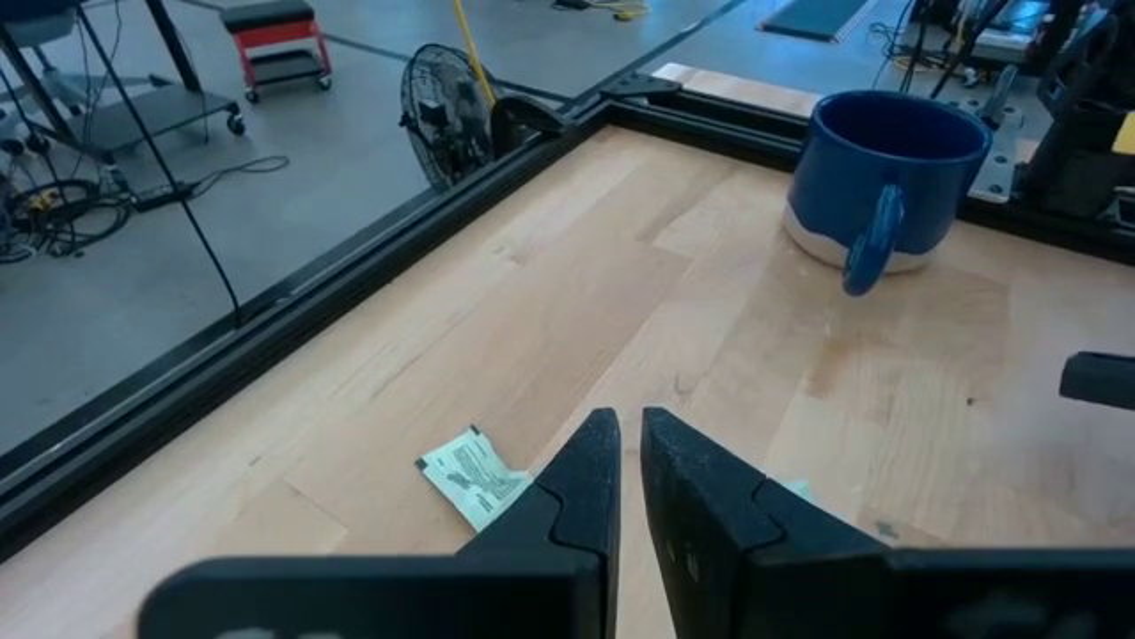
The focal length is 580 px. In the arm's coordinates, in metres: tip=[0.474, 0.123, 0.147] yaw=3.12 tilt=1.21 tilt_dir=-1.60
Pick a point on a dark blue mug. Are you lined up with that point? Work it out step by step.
Dark blue mug: at (882, 178)
Spot straight below the gripper: below the image
Offset right in the image ≈ 0.168 m
Offset up in the image ≈ 0.234 m
Image right, in the arm's axes = (cos(yaw), sin(yaw)) = (cos(3.12), sin(3.12)) = (-1.000, 0.022)
Image up, in the arm's axes = (-sin(yaw), cos(yaw)) = (-0.022, -1.000)
Move = offset right * image right + offset up * image up = 0.168 * (-1.000, 0.022) + 0.234 * (-0.022, -1.000) = (-0.173, -0.230) m
Target = tip + move = (0.474, 0.123) + (-0.173, -0.230) = (0.301, -0.107) m
Distance to move = sqrt((-0.173)^2 + (-0.230)^2) = 0.288 m
Lined up (within 0.02 m)? 0.288 >= 0.02, so no
